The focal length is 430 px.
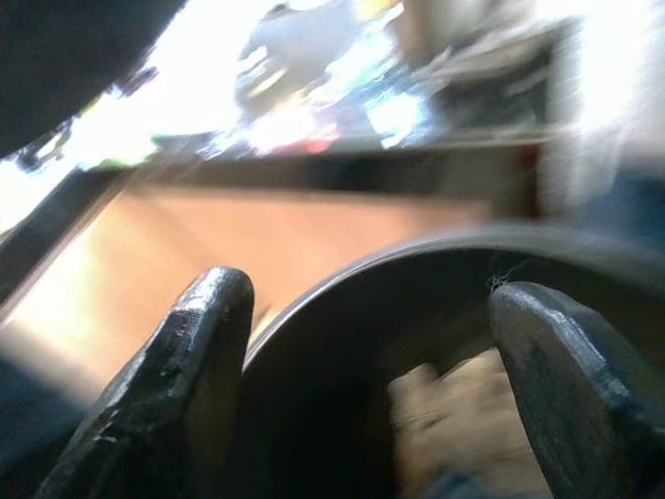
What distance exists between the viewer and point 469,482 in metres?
0.302

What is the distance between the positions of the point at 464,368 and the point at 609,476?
0.927ft

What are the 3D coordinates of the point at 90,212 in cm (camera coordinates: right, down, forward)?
(-62.5, -9.5, 107.3)

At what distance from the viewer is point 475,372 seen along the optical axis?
1.069ft

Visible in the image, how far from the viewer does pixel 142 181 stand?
0.889m

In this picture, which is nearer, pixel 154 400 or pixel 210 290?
pixel 154 400

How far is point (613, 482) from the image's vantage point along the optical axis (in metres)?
0.060

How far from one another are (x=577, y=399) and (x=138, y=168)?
3.136ft

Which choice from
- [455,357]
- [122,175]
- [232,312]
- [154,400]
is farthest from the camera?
[122,175]

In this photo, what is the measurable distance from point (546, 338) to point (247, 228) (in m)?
0.824

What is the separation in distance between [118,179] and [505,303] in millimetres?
975

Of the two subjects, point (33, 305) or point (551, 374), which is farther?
point (33, 305)

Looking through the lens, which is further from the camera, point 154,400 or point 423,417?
point 423,417

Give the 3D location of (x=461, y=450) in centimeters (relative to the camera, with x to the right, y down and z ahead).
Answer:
(9.3, 14.9, 31.3)

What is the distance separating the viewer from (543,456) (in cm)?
8.0

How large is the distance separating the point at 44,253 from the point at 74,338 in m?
0.231

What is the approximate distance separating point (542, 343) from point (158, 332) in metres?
0.067

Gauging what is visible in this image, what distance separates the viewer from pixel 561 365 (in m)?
0.071

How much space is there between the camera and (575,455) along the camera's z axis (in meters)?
0.069

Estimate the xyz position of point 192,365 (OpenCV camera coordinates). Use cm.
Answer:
(-2.1, 1.7, 6.3)

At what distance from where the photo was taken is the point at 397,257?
252 mm

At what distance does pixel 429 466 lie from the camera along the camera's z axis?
0.325 metres

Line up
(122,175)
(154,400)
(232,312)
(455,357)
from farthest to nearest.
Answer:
(122,175) → (455,357) → (232,312) → (154,400)
